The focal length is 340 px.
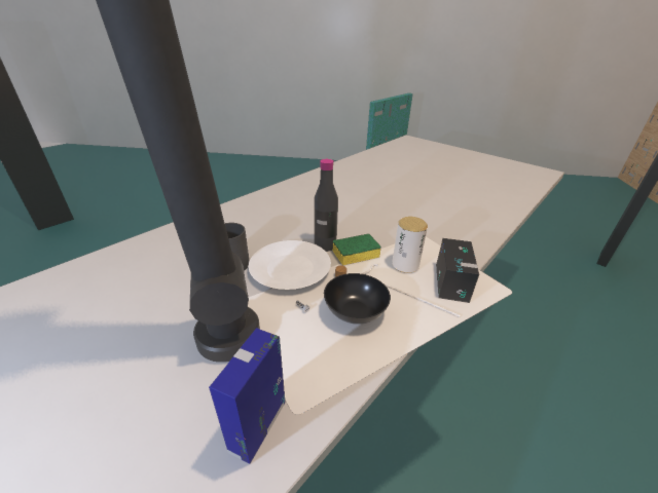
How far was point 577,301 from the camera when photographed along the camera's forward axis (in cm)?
183.4

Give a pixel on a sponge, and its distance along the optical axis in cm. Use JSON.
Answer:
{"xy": [356, 249], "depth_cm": 82.5}

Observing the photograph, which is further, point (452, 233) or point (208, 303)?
point (452, 233)

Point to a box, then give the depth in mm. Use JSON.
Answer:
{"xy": [457, 270], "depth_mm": 688}

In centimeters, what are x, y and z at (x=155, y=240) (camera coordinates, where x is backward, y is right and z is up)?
(-90.0, -46.2, 1.5)

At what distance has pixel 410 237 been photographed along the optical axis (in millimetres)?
747

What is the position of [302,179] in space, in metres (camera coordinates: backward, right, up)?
(-1.269, -0.099, 0.253)

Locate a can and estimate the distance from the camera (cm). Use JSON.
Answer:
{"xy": [409, 243], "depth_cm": 75.7}

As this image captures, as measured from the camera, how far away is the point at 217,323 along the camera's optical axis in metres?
0.541

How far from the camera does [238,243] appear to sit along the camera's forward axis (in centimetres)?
75.4

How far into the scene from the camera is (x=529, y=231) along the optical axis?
2444mm

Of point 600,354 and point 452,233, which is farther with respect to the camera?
point 600,354

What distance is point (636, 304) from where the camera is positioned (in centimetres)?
182.4

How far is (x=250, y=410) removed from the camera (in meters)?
0.413

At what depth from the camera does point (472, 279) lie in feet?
2.264

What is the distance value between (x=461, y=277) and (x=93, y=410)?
26.76 inches

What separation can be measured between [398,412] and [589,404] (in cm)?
76.7

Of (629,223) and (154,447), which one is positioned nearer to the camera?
(154,447)

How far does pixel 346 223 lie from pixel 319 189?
8.85 inches

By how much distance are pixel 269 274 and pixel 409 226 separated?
33.6cm
